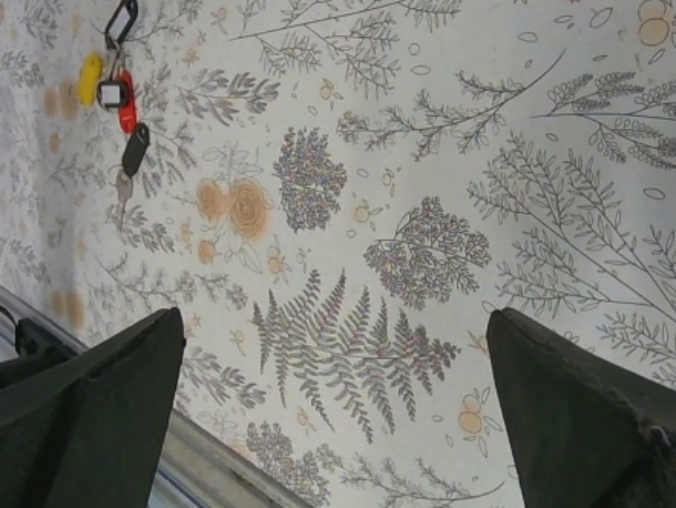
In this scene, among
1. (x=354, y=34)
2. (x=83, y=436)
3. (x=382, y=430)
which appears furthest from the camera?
(x=382, y=430)

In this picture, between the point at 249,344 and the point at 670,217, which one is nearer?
the point at 670,217

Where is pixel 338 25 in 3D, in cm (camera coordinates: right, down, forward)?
(0.0, -12.4, 32.3)

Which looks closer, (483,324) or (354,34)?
(483,324)

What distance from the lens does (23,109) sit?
60.9 centimetres

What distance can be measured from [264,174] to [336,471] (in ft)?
0.622

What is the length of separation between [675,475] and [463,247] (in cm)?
22.6

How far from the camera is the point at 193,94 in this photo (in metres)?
0.416

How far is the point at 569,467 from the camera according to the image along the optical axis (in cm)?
9.8

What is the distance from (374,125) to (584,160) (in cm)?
11.2

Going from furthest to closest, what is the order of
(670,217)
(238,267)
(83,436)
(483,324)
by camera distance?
1. (238,267)
2. (483,324)
3. (670,217)
4. (83,436)

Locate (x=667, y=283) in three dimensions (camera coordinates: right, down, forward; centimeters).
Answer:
(12.8, 1.1, 23.2)

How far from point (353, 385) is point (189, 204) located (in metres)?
0.183

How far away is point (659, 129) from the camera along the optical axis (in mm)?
226

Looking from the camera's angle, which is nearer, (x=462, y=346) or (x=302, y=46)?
(x=462, y=346)

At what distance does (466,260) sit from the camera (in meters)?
0.290

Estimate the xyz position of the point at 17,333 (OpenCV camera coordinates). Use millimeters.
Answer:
(-356, 89, 665)

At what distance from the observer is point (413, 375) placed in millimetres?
322

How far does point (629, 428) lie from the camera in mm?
78

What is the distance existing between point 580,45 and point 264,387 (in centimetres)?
28.3

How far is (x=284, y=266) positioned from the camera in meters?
0.377

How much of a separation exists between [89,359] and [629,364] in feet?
0.711

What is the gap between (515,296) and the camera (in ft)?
0.903
